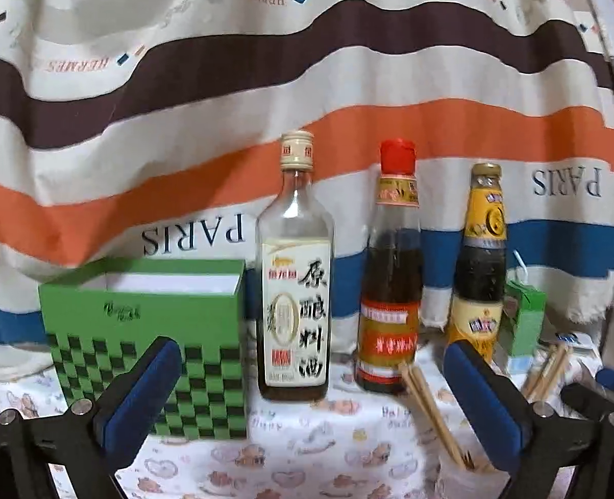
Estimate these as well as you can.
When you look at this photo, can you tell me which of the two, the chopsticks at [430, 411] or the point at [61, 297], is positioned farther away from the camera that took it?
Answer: the chopsticks at [430, 411]
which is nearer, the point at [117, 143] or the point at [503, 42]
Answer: Looks like the point at [117, 143].
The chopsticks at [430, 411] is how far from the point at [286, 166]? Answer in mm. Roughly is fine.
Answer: My estimate is 252 millimetres.
